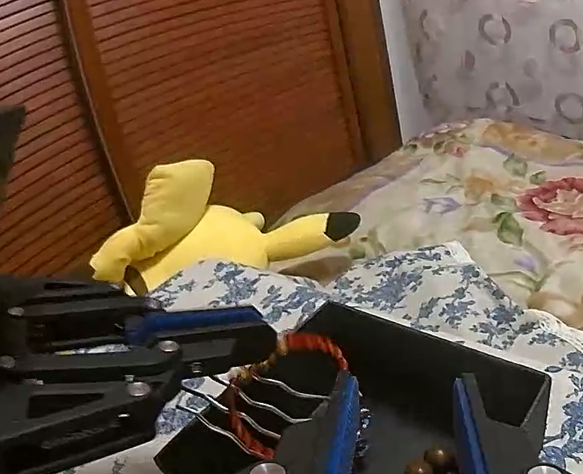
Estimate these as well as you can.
How far is it from the box near (506, 377) over to the spot at (432, 234) (mm)? A rough figure will do.
Answer: 764 millimeters
How far is it from the spot at (277, 8) over to the spot at (43, 302) (mm)? A rough figure will do.
Answer: 1083 millimeters
How far is it from the spot at (68, 379) over to the spot at (126, 441) (mm)? A rough figure will do.
Answer: 28 millimeters
How far is it from the spot at (206, 147) over to the spot at (256, 146) (mm)? A rough figure will do.
Answer: 143 millimeters
depth from camera for the spot at (126, 441)
In mm, please. A rough figure will do.
Answer: 123 millimeters
Would the spot at (432, 234) be more than 1400 millimeters from the camera in this shot? (yes/no)
Answer: no
The box near (506, 377) further away than the spot at (277, 8)? (yes/no)
Answer: no
If I'm looking through this camera, how far away is the spot at (256, 146) (mm)? A rough figure will do.
Answer: 1118 millimeters
